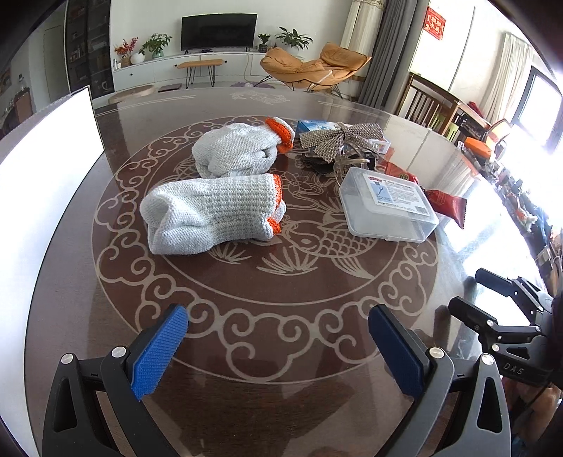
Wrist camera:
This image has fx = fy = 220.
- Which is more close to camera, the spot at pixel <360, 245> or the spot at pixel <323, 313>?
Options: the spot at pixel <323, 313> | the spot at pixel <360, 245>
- the spot at pixel <323, 313>
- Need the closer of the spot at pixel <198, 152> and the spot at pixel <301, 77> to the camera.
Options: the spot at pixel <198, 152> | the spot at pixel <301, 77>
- the spot at pixel <198, 152>
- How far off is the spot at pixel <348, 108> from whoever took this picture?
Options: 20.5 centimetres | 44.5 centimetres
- 44.5 centimetres
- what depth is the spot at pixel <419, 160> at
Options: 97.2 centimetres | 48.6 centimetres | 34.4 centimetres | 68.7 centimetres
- 34.4 centimetres
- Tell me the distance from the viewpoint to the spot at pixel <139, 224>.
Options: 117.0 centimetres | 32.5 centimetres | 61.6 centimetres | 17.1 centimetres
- 17.1 centimetres
